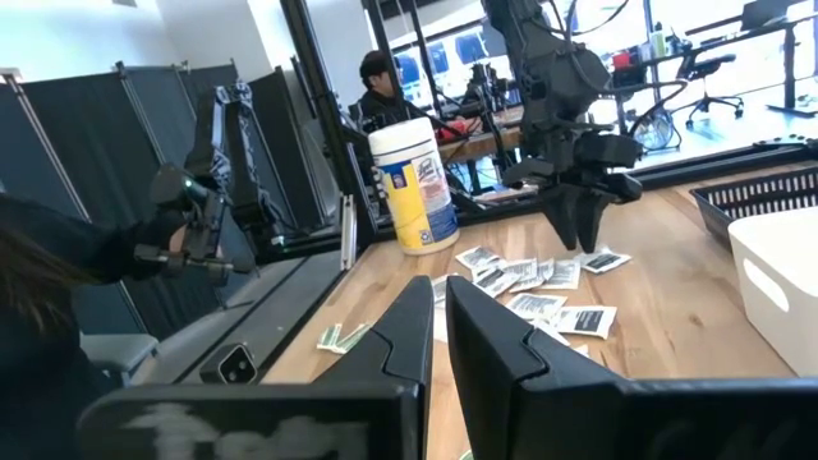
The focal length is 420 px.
From the hand's current position, the white plastic bin located at (773, 238) is to the right.
